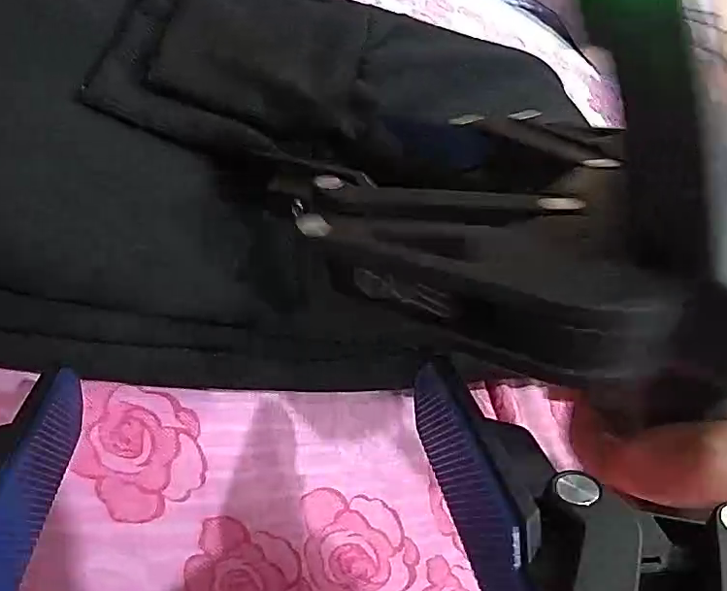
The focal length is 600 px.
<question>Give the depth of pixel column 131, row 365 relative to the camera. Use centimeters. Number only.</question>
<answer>14.8</answer>
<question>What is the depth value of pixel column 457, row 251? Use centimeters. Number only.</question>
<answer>12.8</answer>
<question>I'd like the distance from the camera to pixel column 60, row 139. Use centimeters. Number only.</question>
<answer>15.4</answer>
